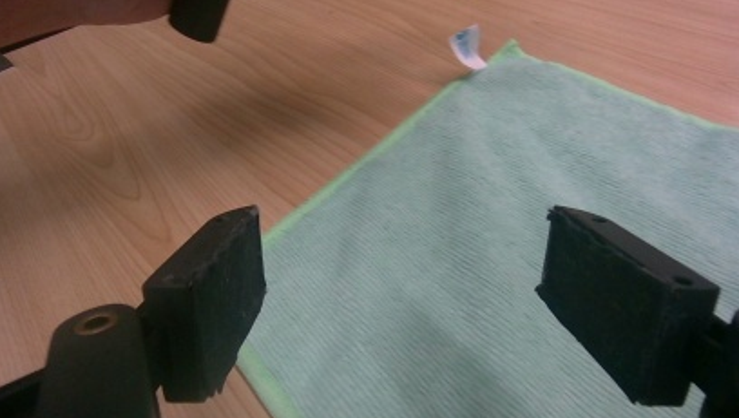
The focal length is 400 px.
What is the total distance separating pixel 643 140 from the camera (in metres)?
0.206

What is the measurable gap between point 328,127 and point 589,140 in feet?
0.475

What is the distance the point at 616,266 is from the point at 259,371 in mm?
125

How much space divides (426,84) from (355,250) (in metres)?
0.133

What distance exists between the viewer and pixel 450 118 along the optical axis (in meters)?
0.231

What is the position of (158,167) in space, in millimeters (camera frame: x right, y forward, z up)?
(-122, 226, 24)

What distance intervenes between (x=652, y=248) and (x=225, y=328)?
83 mm

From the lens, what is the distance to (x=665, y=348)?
6.6 centimetres

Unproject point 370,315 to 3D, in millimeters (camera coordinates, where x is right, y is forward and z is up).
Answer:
(0, 158, -43)

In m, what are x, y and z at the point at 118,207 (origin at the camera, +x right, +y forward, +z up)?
(-0.133, 0.208, 0.001)

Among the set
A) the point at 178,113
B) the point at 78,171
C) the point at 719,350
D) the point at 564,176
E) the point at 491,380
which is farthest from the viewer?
the point at 178,113

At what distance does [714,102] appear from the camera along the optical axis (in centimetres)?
22.0

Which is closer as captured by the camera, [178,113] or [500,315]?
[500,315]

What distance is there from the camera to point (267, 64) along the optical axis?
0.944ft

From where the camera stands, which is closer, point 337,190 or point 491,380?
point 491,380

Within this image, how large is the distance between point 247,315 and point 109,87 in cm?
28.2

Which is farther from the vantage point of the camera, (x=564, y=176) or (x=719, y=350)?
(x=564, y=176)

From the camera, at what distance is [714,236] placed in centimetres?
16.7

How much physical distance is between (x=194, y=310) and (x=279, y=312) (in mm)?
102

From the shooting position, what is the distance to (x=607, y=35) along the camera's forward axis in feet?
0.897

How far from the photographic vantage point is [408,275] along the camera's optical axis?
0.550 ft

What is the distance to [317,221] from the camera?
19.0 centimetres

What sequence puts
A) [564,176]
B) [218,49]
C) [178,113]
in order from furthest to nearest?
[218,49] > [178,113] > [564,176]
